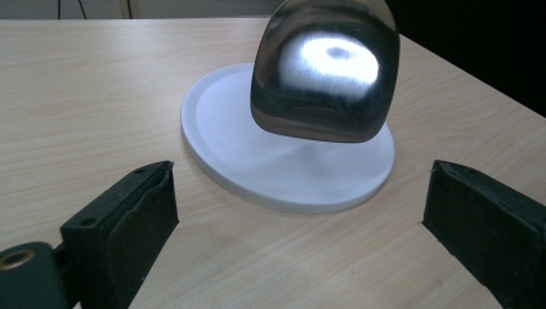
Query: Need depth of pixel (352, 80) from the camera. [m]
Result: about 0.161m
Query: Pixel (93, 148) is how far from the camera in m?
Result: about 0.218m
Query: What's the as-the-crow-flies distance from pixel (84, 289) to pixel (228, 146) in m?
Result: about 0.174m
